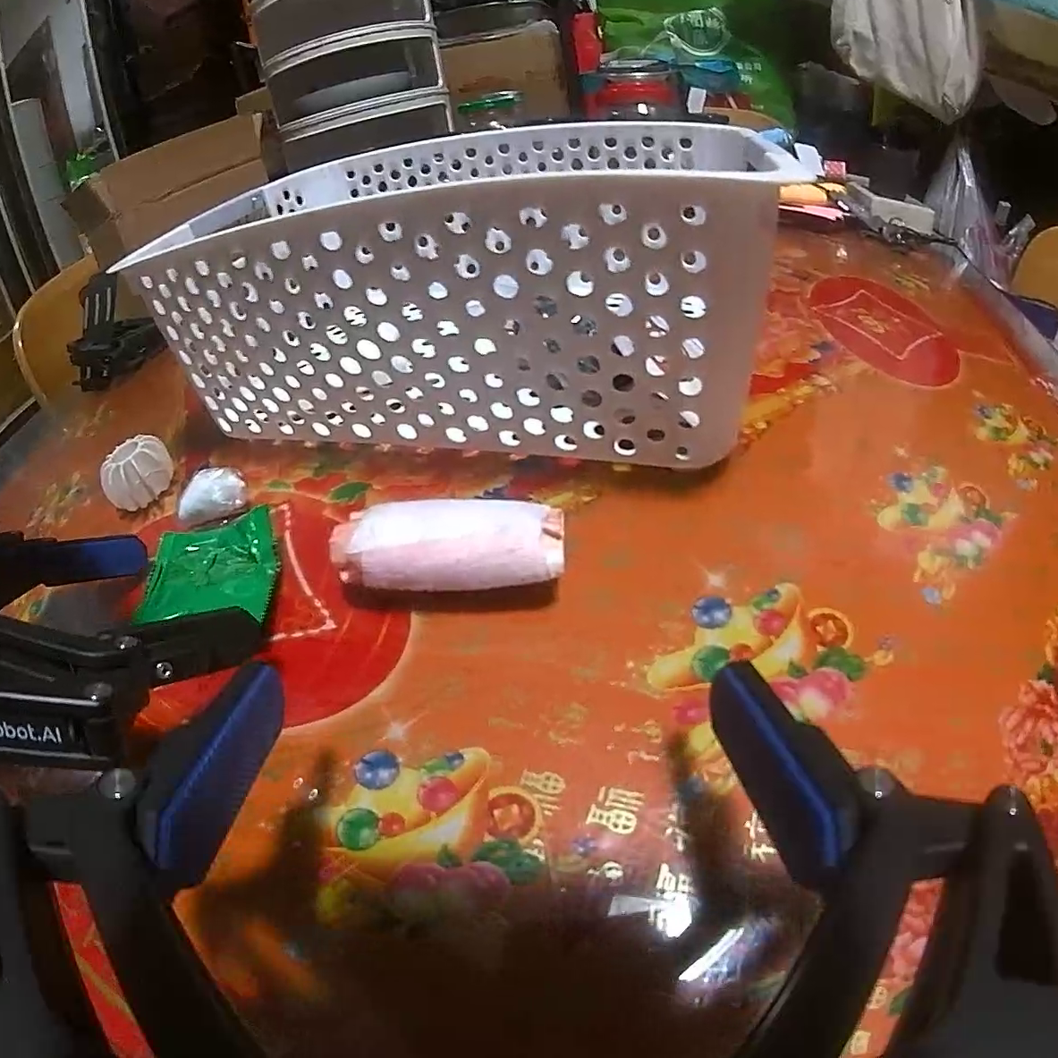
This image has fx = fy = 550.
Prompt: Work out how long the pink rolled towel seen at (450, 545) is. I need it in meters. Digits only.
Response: 0.078

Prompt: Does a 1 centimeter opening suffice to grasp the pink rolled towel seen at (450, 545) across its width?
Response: no

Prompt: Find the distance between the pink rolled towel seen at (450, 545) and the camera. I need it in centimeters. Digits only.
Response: 17.1

